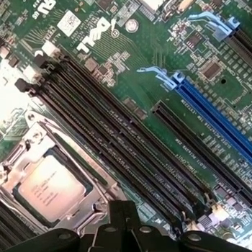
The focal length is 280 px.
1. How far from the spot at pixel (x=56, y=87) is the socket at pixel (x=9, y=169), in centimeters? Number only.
7.4
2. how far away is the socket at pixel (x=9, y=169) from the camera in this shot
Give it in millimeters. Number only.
207
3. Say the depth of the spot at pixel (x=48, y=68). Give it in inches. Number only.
7.0
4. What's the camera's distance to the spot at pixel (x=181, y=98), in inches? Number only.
7.4
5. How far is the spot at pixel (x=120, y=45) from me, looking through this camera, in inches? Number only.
7.3
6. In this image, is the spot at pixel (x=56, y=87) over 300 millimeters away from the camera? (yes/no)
no
